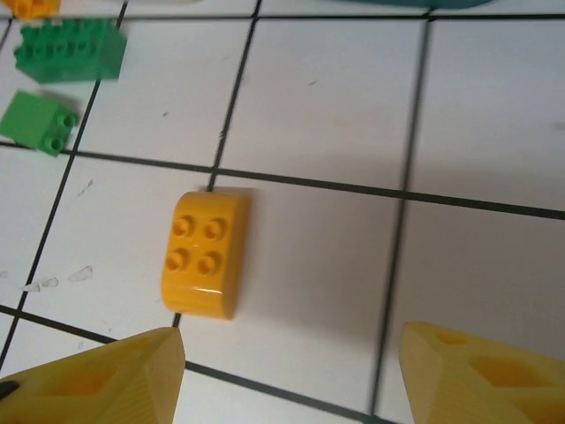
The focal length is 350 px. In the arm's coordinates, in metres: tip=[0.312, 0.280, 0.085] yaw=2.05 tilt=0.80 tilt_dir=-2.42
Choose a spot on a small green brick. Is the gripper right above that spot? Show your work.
Small green brick: at (38, 123)
Spot straight below the gripper: (325, 336)
Gap right in the image ≈ -0.166 m
Gap up in the image ≈ 0.125 m
Image right, in the arm's axes = (cos(yaw), sin(yaw)) = (cos(2.05), sin(2.05)) = (-0.461, 0.887)
Image up, in the arm's axes = (-sin(yaw), cos(yaw)) = (-0.887, -0.461)
Move = gap right * image right + gap up * image up = -0.166 * (-0.461, 0.887) + 0.125 * (-0.887, -0.461) = (-0.034, -0.205) m
New position = tip + move = (0.312, 0.280) + (-0.034, -0.205) = (0.278, 0.075) m
Length of the move = sqrt((-0.034)^2 + (-0.205)^2) = 0.208 m
Lined up (within 0.02 m)? 0.208 >= 0.02, so no
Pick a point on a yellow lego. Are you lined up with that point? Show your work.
Yellow lego: at (207, 240)
Spot straight below the gripper: (325, 336)
Gap right in the image ≈ -0.049 m
Gap up in the image ≈ 0.044 m
Image right, in the arm's axes = (cos(yaw), sin(yaw)) = (cos(2.05), sin(2.05)) = (-0.461, 0.887)
Image up, in the arm's axes = (-sin(yaw), cos(yaw)) = (-0.887, -0.461)
Move = gap right * image right + gap up * image up = -0.049 * (-0.461, 0.887) + 0.044 * (-0.887, -0.461) = (-0.016, -0.064) m
New position = tip + move = (0.312, 0.280) + (-0.016, -0.064) = (0.296, 0.216) m
Length of the move = sqrt((-0.016)^2 + (-0.064)^2) = 0.066 m
Lined up (within 0.02 m)? 0.066 >= 0.02, so no
